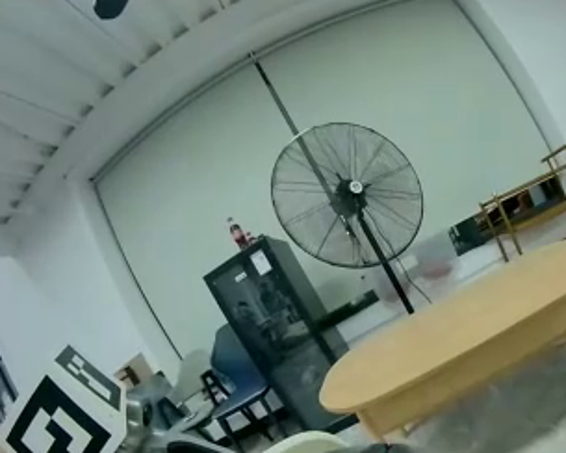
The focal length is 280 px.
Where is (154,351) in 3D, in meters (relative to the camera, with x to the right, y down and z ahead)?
(-1.070, 0.906, 2.173)

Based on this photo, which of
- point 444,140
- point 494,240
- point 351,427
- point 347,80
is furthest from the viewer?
point 347,80

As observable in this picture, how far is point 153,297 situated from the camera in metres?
2.433

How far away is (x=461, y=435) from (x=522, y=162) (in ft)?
6.638

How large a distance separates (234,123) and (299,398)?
2002mm

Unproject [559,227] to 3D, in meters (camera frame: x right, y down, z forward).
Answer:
(1.844, -0.138, 1.365)

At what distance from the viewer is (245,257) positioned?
55.41 inches

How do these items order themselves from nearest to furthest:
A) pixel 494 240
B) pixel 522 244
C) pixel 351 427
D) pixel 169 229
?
pixel 351 427 → pixel 522 244 → pixel 494 240 → pixel 169 229

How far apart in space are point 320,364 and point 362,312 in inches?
28.93

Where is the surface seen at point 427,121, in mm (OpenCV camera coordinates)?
(980, -826, 1921)

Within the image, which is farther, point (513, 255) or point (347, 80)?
point (347, 80)

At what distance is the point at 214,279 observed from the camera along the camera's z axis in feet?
4.745

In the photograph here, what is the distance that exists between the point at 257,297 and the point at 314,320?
297 mm

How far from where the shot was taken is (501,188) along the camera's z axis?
170.3cm

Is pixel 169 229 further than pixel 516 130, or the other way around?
pixel 169 229

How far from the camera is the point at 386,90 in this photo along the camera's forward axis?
2.037 meters

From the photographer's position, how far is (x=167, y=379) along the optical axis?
2.074m

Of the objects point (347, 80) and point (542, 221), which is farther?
point (347, 80)

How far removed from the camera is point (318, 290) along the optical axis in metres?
2.015

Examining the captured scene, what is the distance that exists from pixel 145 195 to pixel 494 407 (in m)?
2.797

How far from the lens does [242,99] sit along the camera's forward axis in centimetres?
235.2

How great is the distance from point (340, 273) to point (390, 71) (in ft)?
5.193

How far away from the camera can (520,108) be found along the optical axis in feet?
5.646
